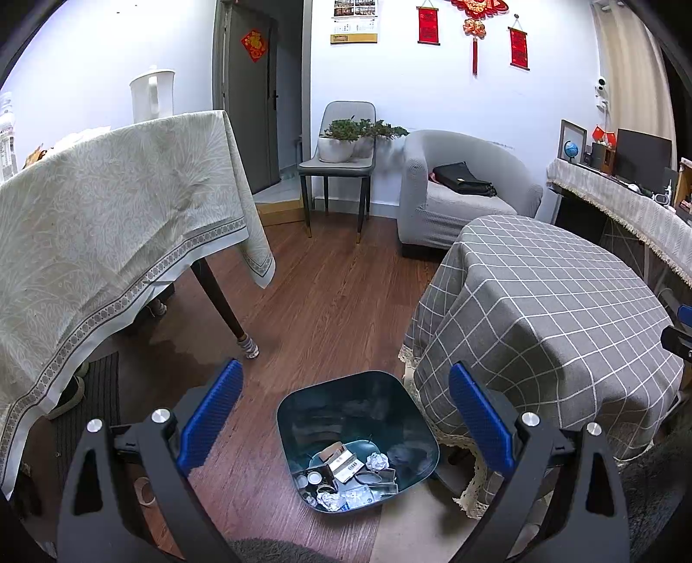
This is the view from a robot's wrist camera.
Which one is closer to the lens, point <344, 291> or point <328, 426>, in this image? Point <328, 426>.
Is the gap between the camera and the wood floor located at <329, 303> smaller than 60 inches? Yes.
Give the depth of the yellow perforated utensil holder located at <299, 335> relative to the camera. Not visible.
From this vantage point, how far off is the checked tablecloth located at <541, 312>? 8.9 inches.
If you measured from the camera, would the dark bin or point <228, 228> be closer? Point <228, 228>.
